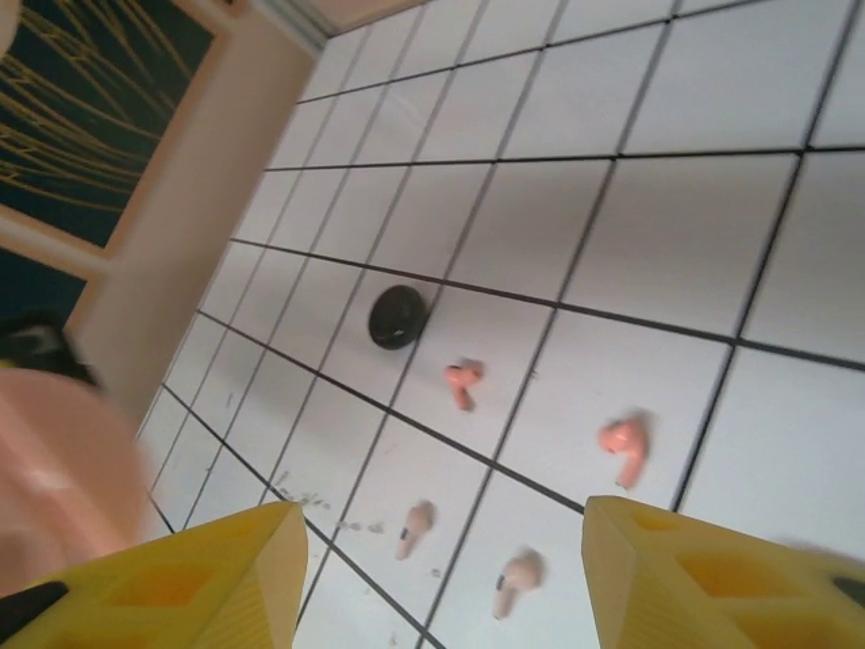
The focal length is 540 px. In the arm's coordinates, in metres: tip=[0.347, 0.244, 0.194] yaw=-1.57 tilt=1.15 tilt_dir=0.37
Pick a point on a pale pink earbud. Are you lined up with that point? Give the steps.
Pale pink earbud: at (626, 436)
Where the gripper would land, going straight down: (727, 597)
Error right in the picture: about -0.022 m
Error up in the picture: about 0.069 m
Picture right, in the arm's axes = (cos(yaw), sin(yaw)) = (cos(-1.57), sin(-1.57)) = (0.001, -1.000)
Picture up, in the arm's axes = (-sin(yaw), cos(yaw)) = (1.000, 0.001)
Move = error right * picture right + error up * picture up = -0.022 * (0.001, -1.000) + 0.069 * (1.000, 0.001) = (0.069, 0.022) m
Goal = tip + move = (0.347, 0.244) + (0.069, 0.022) = (0.416, 0.266) m
Distance to move = sqrt(0.069^2 + 0.022^2) = 0.072 m
Lined up (within 0.02 m)? 0.072 >= 0.02, so no
